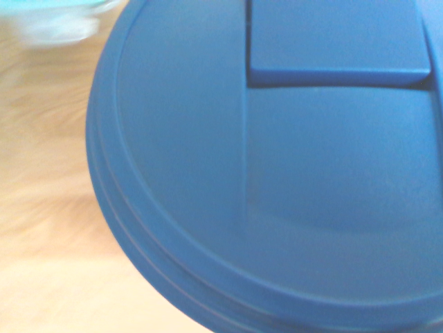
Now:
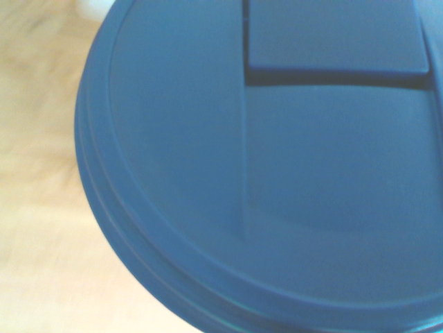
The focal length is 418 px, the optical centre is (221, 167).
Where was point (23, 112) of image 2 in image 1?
out of view
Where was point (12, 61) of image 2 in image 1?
out of view
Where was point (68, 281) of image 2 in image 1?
out of view
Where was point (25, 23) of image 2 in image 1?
out of view
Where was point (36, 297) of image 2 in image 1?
out of view
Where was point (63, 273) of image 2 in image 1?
out of view
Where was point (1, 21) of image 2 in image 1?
out of view
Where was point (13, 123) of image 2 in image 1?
out of view
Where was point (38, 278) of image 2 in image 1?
out of view
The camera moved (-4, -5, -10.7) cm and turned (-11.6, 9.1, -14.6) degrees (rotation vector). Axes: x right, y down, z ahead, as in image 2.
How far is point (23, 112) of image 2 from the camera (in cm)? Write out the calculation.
Match in image 1: out of view, so can't triangulate
Depth ~ 39.0 cm
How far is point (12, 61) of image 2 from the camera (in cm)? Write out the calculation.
Match in image 1: out of view, so can't triangulate
Depth ~ 39.2 cm
